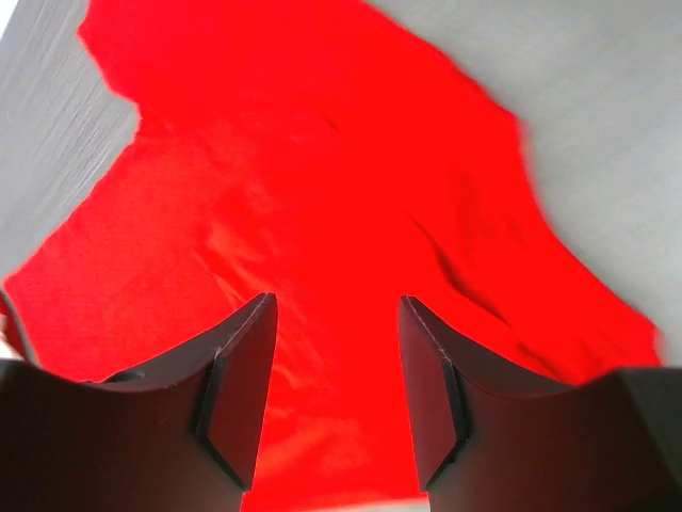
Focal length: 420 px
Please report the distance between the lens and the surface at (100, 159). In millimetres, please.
408 mm
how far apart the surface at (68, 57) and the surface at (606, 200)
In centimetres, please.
48.4 cm
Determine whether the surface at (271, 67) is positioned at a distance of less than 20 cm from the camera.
no
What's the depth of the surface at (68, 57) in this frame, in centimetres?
41.0 cm
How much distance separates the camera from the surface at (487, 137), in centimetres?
22.8 cm
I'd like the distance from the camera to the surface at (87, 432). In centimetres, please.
4.6 cm
